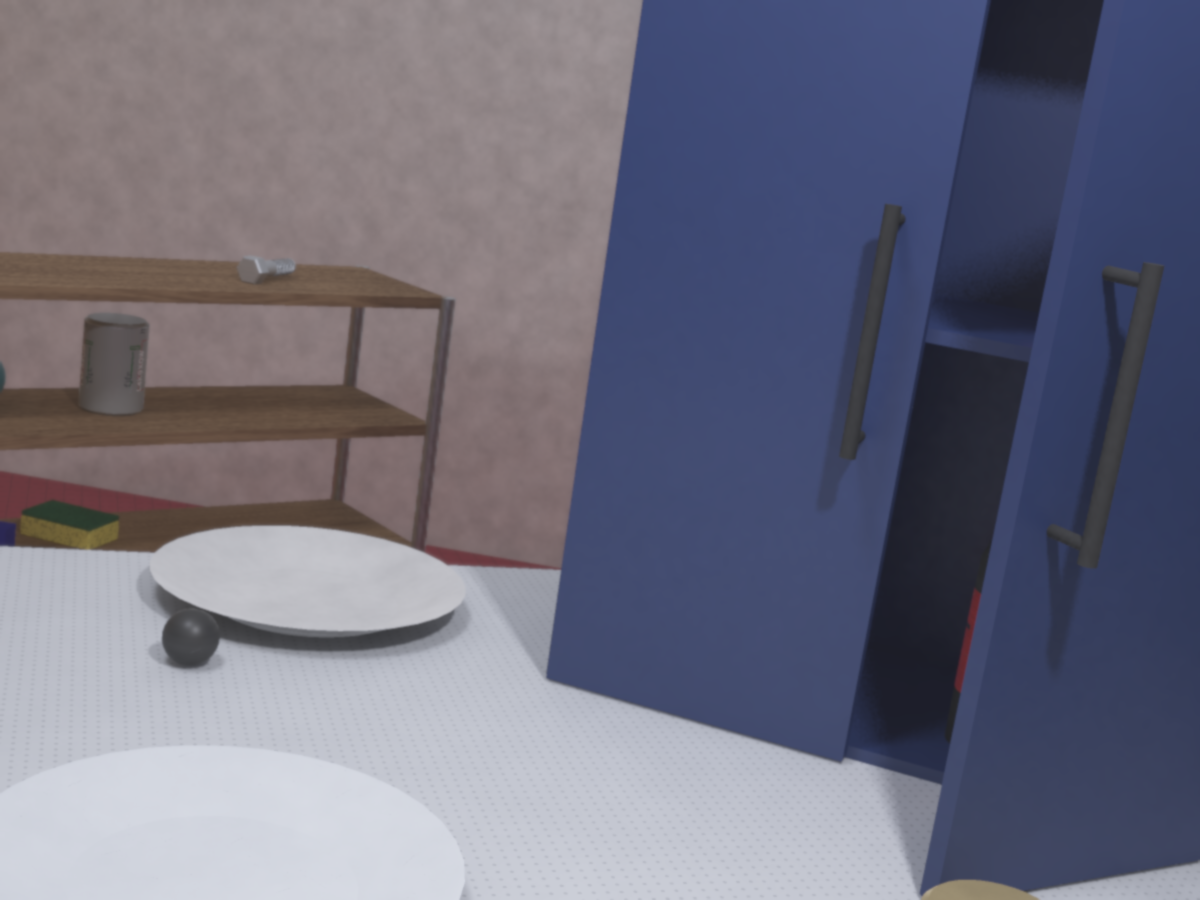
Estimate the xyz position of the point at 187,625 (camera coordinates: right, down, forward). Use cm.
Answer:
(-28.5, 12.1, 112.0)

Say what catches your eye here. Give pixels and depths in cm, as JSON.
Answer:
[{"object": "ball", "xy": [190, 637], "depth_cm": 111.7}]

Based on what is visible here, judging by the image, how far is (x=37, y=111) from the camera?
12.193 feet

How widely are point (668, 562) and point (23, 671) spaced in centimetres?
44.6

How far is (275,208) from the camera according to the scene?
3698 millimetres

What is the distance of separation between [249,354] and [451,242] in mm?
552

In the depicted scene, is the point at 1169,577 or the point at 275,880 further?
the point at 1169,577

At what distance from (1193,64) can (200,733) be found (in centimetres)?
71.0

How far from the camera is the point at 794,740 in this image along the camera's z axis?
3.742 ft

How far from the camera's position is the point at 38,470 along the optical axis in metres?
3.91

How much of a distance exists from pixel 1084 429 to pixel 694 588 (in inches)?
13.40

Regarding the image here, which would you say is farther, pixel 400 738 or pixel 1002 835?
pixel 400 738

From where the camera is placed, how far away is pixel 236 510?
216.1 centimetres

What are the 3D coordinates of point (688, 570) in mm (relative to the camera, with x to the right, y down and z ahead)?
(63, 85, 1148)

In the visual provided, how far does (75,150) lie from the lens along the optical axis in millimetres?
3725

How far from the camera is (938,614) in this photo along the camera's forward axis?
1326 mm

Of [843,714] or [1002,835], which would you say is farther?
[843,714]

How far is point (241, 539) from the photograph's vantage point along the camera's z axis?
1366 millimetres
